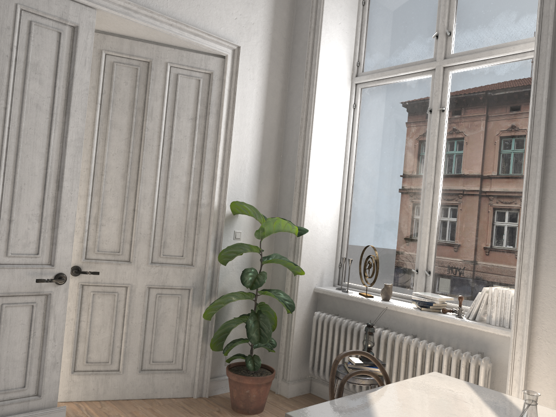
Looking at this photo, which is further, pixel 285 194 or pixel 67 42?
pixel 285 194

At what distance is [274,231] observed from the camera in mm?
3772

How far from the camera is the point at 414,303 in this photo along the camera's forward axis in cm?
365

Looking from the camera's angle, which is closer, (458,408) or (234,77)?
(458,408)

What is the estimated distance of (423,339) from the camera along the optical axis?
11.7ft

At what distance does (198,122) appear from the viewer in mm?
3939

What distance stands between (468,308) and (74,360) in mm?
2976

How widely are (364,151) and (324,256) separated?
102 centimetres

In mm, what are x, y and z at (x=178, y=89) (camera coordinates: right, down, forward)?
(-802, -992, 3873)

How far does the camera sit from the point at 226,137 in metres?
4.00

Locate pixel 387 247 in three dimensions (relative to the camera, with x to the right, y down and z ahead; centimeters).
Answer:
(94, 30, 412)

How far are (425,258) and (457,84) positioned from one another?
1382 mm

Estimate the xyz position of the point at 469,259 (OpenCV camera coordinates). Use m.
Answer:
(1.43, 0.35, 3.59)

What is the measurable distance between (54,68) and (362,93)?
2609 mm

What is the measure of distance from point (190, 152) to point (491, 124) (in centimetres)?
232

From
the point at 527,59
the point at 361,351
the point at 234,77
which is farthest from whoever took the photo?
the point at 234,77

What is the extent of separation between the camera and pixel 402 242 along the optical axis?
402cm

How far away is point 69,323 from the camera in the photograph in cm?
362

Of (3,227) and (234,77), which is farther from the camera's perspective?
(234,77)

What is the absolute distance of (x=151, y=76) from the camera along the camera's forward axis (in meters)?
3.79

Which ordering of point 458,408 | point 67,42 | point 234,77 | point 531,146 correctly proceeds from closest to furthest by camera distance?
point 458,408 < point 531,146 < point 67,42 < point 234,77

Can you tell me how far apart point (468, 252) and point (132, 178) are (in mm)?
2633

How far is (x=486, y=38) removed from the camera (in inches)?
143
